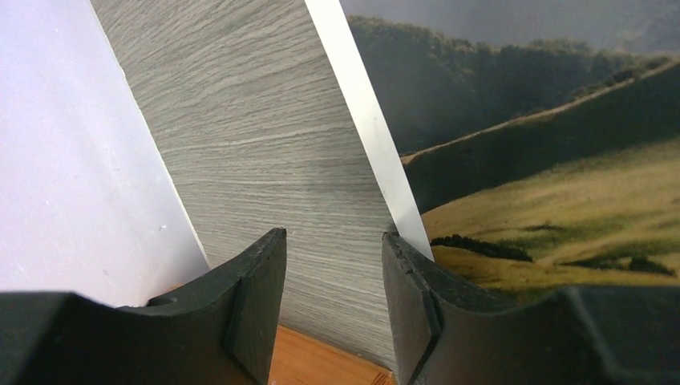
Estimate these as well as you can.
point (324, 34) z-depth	12.5 centimeters
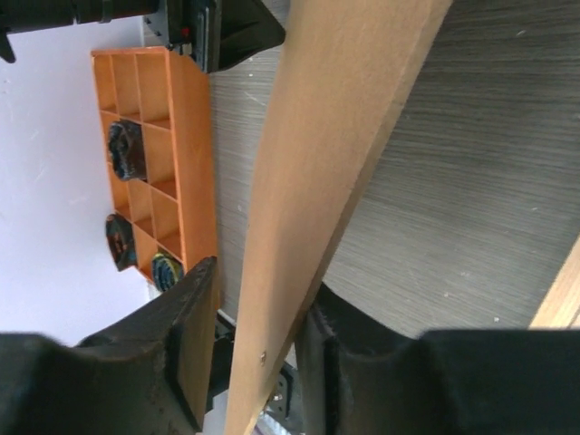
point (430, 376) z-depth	4.0 centimeters
